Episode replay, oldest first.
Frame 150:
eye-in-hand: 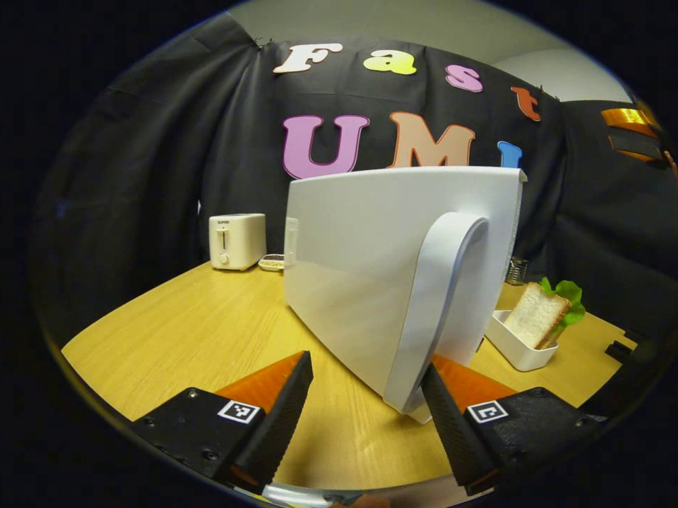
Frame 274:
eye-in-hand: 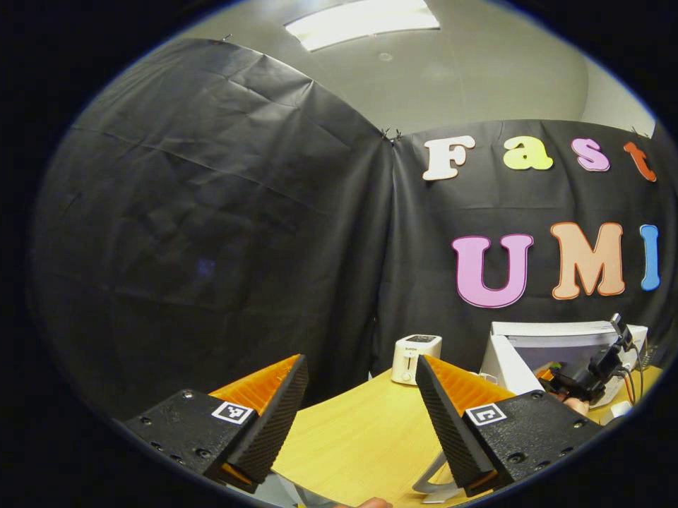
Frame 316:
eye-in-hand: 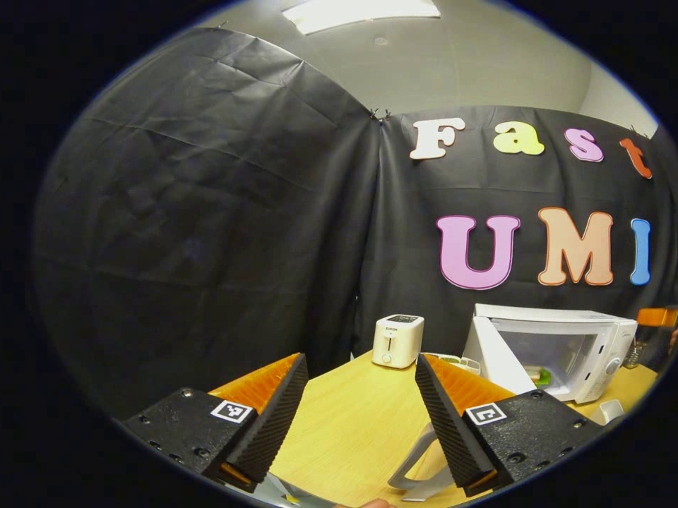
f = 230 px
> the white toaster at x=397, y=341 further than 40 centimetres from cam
Yep
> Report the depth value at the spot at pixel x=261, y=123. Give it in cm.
55.9
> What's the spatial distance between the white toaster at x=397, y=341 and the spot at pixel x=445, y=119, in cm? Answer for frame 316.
118.6
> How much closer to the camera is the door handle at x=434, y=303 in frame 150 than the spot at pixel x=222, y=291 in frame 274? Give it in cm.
38.4
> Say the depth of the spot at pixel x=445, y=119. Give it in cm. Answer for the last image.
87.9
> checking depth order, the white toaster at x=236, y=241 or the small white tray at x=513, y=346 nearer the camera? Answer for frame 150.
small white tray
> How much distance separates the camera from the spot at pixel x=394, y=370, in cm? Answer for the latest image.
55.9
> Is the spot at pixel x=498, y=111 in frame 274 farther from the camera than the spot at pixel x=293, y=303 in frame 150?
Yep
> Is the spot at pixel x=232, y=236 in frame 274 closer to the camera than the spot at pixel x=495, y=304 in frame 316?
Yep
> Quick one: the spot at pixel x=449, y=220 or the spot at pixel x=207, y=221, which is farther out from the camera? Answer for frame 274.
spot at pixel x=449, y=220
